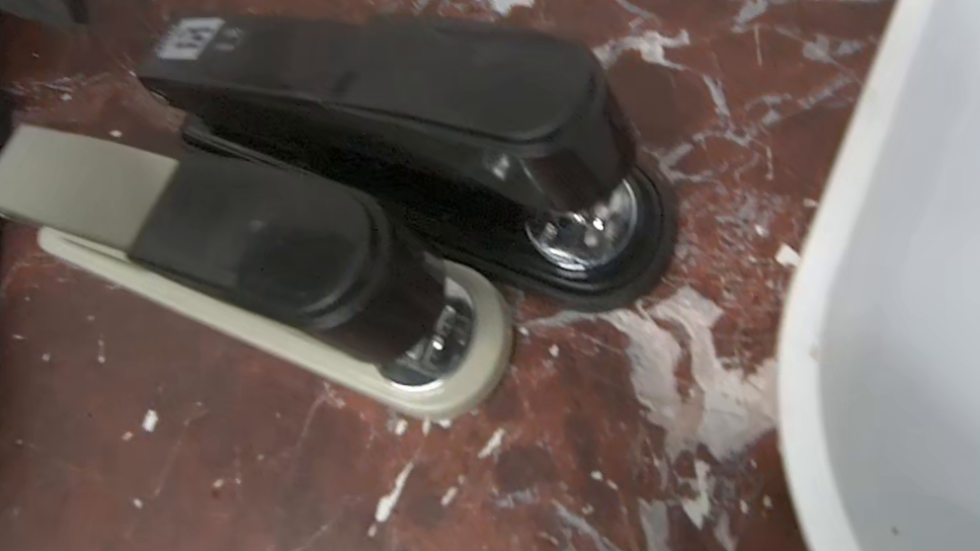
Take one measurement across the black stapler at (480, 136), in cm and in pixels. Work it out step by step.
Actual span ≈ 14.1 cm
Opposite edges: (196, 17), (675, 218)
Span in the image = sqrt((675 - 196)^2 + (218 - 17)^2) = 519 px
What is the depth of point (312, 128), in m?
0.168
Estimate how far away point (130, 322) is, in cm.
20.2
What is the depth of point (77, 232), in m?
0.162
